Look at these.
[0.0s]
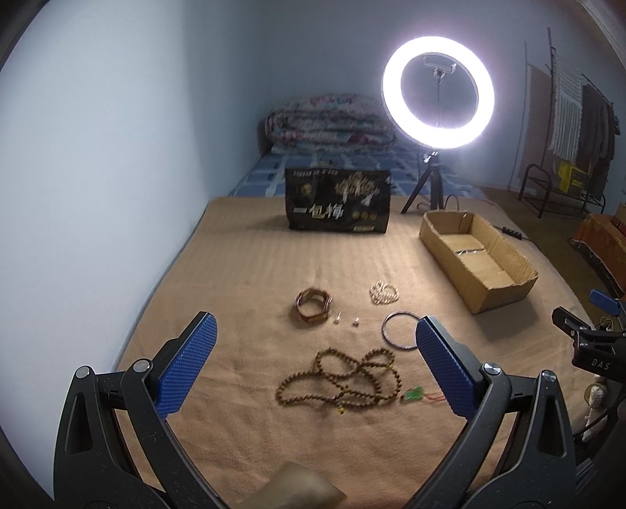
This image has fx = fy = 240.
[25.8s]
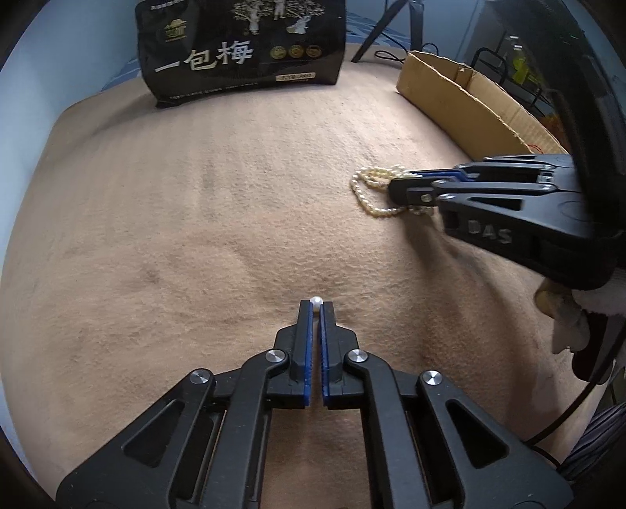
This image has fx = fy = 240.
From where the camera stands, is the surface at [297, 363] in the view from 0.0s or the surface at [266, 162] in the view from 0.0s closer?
The surface at [297, 363] in the view from 0.0s

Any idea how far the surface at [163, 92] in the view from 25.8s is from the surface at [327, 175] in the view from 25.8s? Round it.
23 centimeters

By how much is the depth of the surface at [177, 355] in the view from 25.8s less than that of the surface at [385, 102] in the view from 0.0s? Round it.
33 centimeters

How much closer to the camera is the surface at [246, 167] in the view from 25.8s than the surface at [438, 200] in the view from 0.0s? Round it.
40 centimeters

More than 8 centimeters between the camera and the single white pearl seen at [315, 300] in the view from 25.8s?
Yes

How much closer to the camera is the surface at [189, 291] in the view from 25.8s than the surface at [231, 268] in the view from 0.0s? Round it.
33 centimeters

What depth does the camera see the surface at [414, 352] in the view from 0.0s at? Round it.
30 centimeters

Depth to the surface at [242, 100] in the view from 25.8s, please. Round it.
22 centimeters

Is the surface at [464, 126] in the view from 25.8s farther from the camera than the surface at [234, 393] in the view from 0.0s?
No

